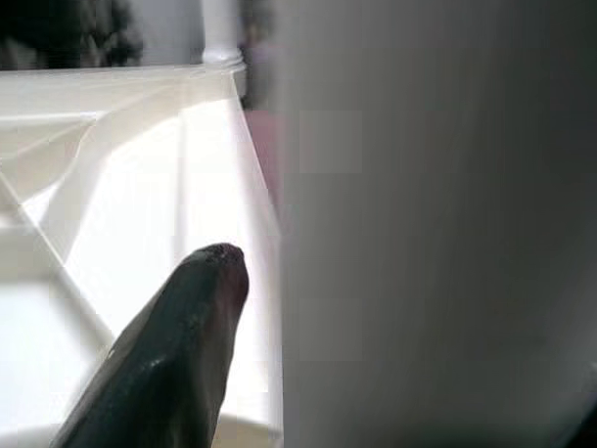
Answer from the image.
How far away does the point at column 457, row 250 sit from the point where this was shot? Roughly 0.071 metres.
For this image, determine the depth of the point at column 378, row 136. Roughly 0.064 metres.
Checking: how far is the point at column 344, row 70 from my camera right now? Roughly 0.060 metres.
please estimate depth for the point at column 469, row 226 Roughly 0.068 metres.
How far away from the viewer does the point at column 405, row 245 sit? Roughly 0.072 metres.
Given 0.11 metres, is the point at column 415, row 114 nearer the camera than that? Yes.
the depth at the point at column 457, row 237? Roughly 0.070 metres.
